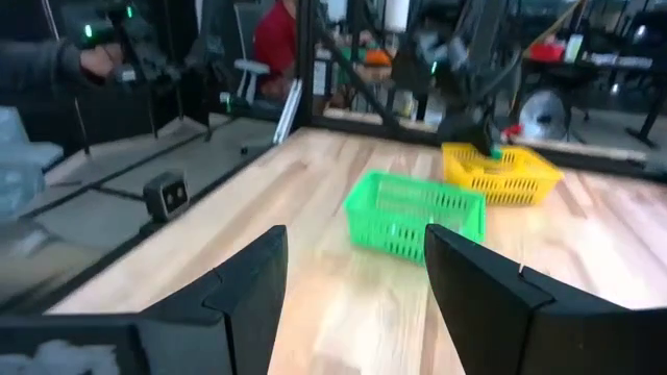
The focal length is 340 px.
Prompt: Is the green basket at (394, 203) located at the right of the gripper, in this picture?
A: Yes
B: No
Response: A

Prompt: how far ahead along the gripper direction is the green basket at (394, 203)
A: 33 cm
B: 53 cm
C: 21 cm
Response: A

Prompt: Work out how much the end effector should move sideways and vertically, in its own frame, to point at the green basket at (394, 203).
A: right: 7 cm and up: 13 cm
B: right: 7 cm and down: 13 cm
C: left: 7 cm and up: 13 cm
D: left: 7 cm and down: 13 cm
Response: B

